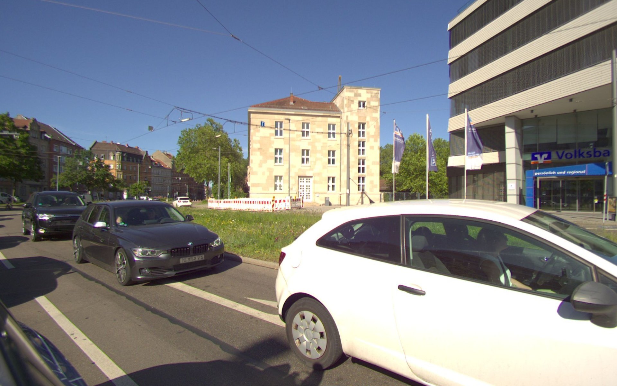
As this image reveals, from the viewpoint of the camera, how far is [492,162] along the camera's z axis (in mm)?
31424

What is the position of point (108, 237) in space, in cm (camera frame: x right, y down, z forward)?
(-354, 81, 582)

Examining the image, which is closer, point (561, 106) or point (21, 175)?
point (561, 106)

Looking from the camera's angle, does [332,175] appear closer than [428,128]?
No

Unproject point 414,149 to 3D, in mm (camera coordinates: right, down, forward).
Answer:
(23275, -8650, 67160)

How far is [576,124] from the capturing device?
26929 millimetres

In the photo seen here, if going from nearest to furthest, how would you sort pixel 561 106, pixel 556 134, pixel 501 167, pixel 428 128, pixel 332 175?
pixel 428 128 → pixel 561 106 → pixel 556 134 → pixel 501 167 → pixel 332 175

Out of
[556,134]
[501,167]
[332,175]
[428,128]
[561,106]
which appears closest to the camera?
[428,128]

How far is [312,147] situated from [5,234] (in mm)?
33451

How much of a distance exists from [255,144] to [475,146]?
2722 cm

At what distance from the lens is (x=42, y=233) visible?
35.9 ft

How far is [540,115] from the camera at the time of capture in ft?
92.8

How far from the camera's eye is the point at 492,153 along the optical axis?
103 feet

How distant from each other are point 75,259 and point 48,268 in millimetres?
512

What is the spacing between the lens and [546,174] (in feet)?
85.9

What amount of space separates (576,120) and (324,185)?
86.2 ft

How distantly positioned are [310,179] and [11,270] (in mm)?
37311

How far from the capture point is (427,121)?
23.0 meters

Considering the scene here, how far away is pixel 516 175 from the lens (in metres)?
28.2

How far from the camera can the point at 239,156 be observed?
69.0m

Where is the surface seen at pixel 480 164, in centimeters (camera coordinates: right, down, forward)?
(1137, -170, 2060)

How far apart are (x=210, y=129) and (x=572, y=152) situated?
6025 cm

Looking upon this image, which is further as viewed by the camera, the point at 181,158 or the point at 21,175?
the point at 181,158
